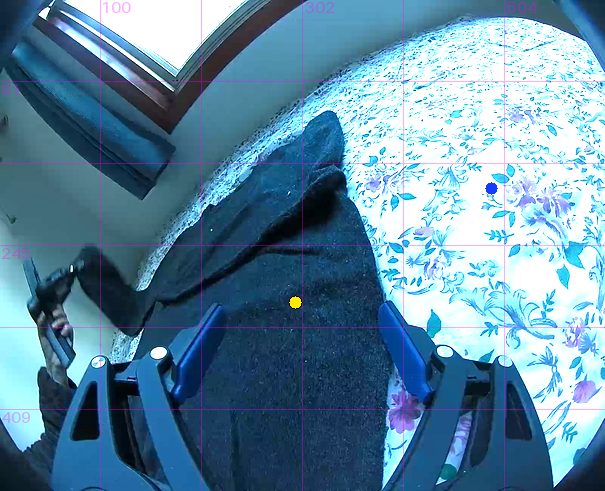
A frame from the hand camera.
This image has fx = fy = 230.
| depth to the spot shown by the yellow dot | 168 mm |
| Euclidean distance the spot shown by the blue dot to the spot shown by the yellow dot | 158 mm |
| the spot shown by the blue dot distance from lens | 107 mm |
